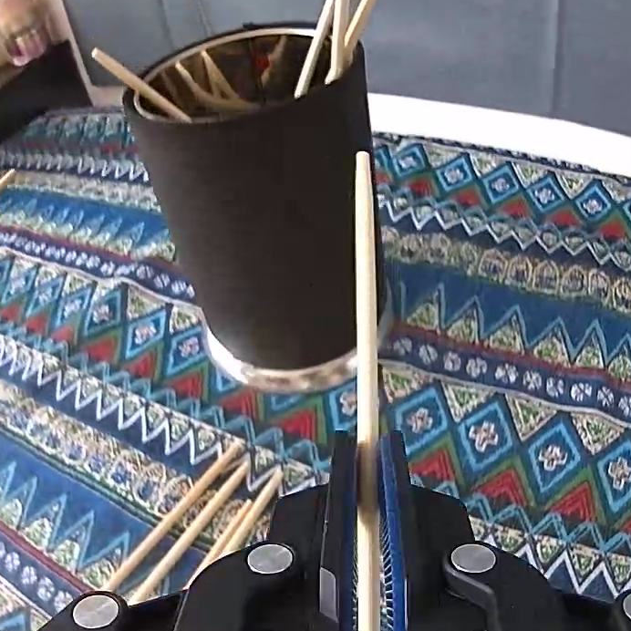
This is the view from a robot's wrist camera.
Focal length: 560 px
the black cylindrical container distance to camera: 8.7 inches
